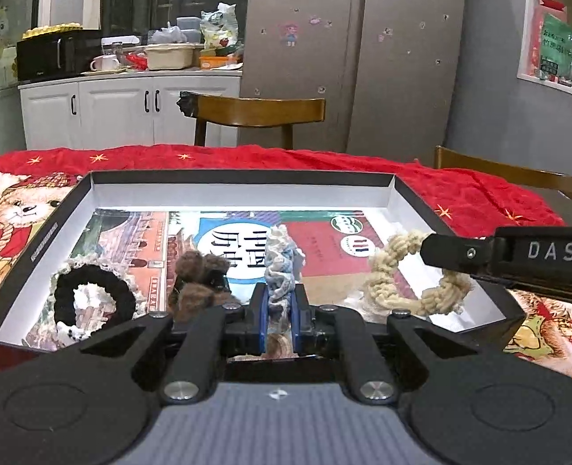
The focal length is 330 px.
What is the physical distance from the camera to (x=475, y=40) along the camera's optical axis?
1.122 meters

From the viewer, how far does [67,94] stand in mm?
1426

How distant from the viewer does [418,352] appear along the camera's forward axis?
2.87 inches

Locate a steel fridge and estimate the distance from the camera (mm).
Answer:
(355, 46), 1153 mm

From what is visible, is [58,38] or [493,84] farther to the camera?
[58,38]

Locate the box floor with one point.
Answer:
(324, 241)

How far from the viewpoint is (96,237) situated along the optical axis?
0.255m

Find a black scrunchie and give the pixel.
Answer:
(94, 295)

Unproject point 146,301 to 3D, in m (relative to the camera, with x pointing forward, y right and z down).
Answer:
(0.204, -0.092, 0.047)

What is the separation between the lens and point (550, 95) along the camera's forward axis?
784 mm

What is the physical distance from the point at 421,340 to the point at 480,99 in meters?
1.474

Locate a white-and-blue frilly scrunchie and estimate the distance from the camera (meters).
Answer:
(280, 263), 0.146 meters

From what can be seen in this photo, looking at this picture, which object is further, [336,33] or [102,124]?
[102,124]

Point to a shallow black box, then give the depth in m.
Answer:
(31, 246), 0.187 m

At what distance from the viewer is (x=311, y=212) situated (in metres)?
0.322

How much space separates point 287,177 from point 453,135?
4.509 feet

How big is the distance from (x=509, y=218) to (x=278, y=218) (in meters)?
0.318

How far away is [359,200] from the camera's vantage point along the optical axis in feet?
1.128

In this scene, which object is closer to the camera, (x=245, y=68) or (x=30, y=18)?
(x=245, y=68)

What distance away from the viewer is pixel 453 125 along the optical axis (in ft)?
4.499

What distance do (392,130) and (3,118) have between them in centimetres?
222.4

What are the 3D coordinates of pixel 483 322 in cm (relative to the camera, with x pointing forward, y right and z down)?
(19.8, 13.8, 6.5)
